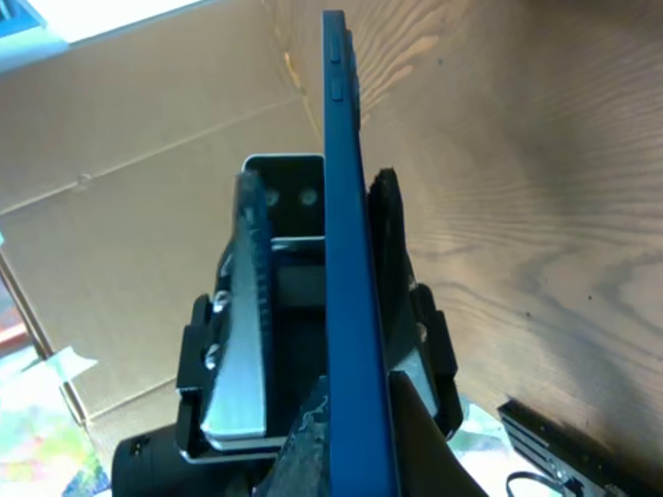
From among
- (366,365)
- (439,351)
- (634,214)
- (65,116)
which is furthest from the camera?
(65,116)

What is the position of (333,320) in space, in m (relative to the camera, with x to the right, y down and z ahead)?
(0.000, 0.012, 0.076)

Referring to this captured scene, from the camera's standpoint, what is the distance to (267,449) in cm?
13.6

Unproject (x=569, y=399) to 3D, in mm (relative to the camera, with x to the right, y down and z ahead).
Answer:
(217, 138, 397)

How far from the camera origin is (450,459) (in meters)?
0.062

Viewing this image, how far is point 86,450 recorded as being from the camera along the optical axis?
821 millimetres

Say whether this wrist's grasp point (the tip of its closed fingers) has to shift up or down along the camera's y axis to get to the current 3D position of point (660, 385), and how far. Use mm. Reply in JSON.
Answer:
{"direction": "down", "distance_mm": 54}

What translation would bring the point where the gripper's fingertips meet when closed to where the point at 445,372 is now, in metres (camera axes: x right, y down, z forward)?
(0.040, 0.013, 0.075)

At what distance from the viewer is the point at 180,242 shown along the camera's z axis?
0.800 meters

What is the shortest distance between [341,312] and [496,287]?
0.399 meters

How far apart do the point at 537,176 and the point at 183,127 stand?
648mm

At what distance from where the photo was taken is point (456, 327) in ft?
1.987

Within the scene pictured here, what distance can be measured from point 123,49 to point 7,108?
207 millimetres

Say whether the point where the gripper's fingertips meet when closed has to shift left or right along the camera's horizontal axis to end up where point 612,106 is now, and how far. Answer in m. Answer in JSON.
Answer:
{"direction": "right", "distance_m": 0.142}

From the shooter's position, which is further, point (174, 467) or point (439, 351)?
point (174, 467)

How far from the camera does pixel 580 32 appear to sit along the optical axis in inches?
8.76

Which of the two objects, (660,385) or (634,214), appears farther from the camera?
(660,385)

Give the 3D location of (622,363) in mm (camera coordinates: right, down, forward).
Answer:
(205, 81, 305)

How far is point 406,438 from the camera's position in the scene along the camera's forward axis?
0.222 feet

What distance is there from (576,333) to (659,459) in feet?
0.333

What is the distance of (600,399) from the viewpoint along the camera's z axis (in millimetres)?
351

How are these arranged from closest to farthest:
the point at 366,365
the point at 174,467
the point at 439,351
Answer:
1. the point at 366,365
2. the point at 439,351
3. the point at 174,467

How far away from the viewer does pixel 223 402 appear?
0.398 feet

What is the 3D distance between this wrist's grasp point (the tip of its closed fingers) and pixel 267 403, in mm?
36

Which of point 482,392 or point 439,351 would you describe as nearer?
point 439,351

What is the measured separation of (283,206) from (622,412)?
309 millimetres

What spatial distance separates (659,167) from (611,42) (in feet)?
0.217
